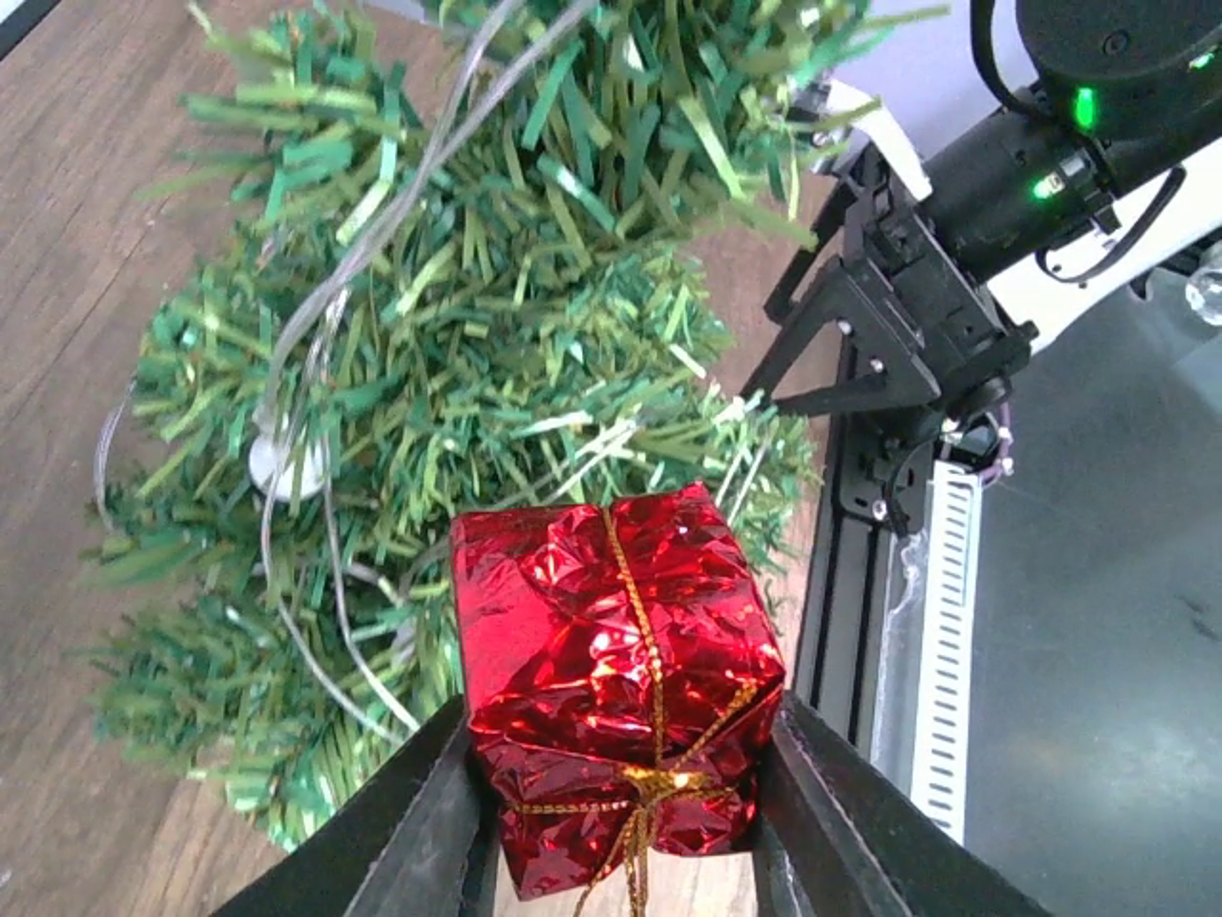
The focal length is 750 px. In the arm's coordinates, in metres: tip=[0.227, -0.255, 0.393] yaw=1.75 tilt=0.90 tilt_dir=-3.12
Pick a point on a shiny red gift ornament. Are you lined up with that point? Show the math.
Shiny red gift ornament: at (621, 658)
Where the gripper would land if it went straight down: (623, 737)
Offset right in the picture ~ -0.004 m
Offset up in the picture ~ 0.007 m
Picture right, in the arm's axes = (cos(yaw), sin(yaw)) = (cos(1.75), sin(1.75)) = (-0.178, 0.984)
Picture up, in the arm's axes = (-sin(yaw), cos(yaw)) = (-0.984, -0.178)
Move = offset right * picture right + offset up * picture up = -0.004 * (-0.178, 0.984) + 0.007 * (-0.984, -0.178) = (-0.006, -0.005) m
New position = tip + move = (0.227, -0.255) + (-0.006, -0.005) = (0.221, -0.260) m
Distance to move = sqrt((-0.006)**2 + (-0.005)**2) = 0.008 m
Lined up (within 0.02 m)? 0.008 < 0.02, so yes
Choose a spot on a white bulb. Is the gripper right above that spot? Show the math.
White bulb: at (270, 453)
Where the gripper would land if it went straight down: (623, 737)
Offset right in the picture ~ -0.060 m
Offset up in the picture ~ 0.054 m
Picture right, in the arm's axes = (cos(yaw), sin(yaw)) = (cos(1.75), sin(1.75)) = (-0.178, 0.984)
Picture up, in the arm's axes = (-sin(yaw), cos(yaw)) = (-0.984, -0.178)
Move = offset right * picture right + offset up * picture up = -0.060 * (-0.178, 0.984) + 0.054 * (-0.984, -0.178) = (-0.042, -0.069) m
New position = tip + move = (0.227, -0.255) + (-0.042, -0.069) = (0.185, -0.324) m
Distance to move = sqrt((-0.042)**2 + (-0.069)**2) = 0.081 m
Lined up (within 0.02 m)? 0.081 >= 0.02, so no
